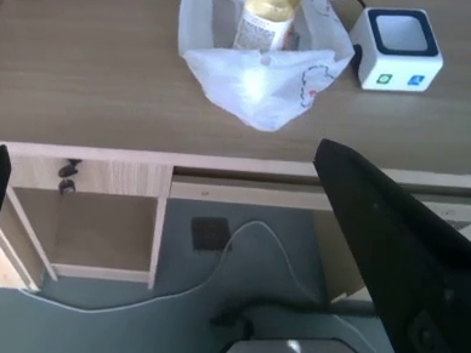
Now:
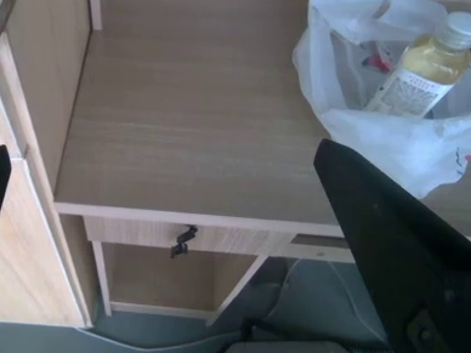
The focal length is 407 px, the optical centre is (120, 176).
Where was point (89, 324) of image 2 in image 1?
[32, 286]
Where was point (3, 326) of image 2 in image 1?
out of view
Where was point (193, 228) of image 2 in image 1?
[73, 162]
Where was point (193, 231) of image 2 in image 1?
[73, 165]
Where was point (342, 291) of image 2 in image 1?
[281, 256]
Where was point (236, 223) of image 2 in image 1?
[105, 154]
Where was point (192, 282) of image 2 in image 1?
[131, 245]
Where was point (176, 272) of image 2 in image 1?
[117, 236]
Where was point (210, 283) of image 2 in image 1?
[149, 246]
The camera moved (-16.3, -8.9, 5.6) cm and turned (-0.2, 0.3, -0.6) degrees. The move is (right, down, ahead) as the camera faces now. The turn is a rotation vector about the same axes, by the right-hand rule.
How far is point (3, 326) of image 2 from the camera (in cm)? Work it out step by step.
Match in image 1: out of view, so can't triangulate
Depth ≈ 111.2 cm
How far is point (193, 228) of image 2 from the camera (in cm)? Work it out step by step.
Match in image 1: (73, 162)
Lens distortion: small
Without the rotation = (73, 162) rotated by (0.2, -0.3, 0.6) degrees = (71, 160)
Shift in x = 71 - 193 = -122 px
Pixels from centre = 71 - 120 = -49 px
Depth = (focal length × move right - pixels from centre × move ahead) / shift = (407 × (-16.3) - (-49) × 5.6) / (-122) = (-6634.1 - (-274.4)) / (-122) = -6359.7 / (-122) = 52.1 cm
